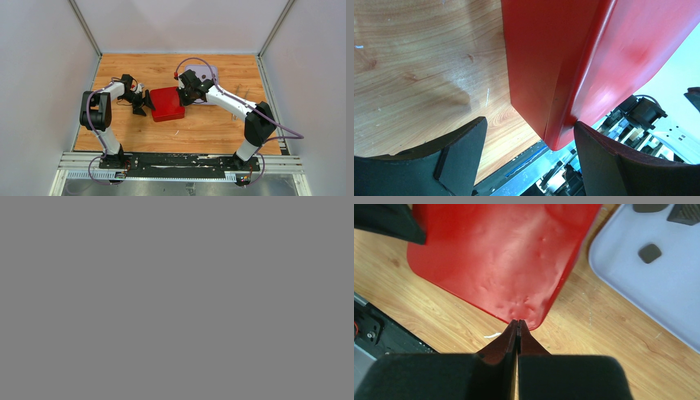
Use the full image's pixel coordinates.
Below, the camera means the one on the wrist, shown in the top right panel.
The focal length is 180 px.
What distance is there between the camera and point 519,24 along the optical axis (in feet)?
0.330

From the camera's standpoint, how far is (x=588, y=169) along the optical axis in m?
0.108

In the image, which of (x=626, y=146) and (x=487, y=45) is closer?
(x=626, y=146)

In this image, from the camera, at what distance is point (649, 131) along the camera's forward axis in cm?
49.6

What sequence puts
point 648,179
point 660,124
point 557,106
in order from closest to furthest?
point 648,179 < point 557,106 < point 660,124

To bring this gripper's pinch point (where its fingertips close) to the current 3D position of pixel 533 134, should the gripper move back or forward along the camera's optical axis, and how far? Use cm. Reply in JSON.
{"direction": "forward", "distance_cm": 17.5}

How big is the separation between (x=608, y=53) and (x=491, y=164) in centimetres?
25.4

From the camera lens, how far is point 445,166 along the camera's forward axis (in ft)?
0.256

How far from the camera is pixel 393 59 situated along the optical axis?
0.086 meters

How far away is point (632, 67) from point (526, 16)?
9.8cm

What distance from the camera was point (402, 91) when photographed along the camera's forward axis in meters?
0.099

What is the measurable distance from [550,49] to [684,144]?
0.553 m

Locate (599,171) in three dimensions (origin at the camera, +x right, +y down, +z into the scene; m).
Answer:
(0.036, 0.037, 0.090)

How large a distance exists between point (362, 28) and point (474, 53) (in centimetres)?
5.4

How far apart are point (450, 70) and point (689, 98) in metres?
0.244

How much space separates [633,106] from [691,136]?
15.7 centimetres

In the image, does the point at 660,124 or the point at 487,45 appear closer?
the point at 487,45

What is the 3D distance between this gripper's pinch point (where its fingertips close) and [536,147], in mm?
272

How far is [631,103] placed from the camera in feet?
1.820

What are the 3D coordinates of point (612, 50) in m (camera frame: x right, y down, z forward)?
(0.042, -0.025, 0.089)

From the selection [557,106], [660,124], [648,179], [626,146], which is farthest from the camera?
[660,124]

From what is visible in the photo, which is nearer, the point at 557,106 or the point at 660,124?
the point at 557,106

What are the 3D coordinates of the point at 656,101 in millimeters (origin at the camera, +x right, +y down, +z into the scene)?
(581, 9, 800)

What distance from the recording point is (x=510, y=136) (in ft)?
0.838

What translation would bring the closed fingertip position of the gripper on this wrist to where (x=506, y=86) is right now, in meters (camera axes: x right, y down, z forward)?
(-0.021, -0.031, 0.015)

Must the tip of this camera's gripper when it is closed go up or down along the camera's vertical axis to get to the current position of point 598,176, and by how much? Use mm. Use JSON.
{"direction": "down", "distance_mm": 22}

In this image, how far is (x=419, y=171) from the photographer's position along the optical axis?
6.0 cm
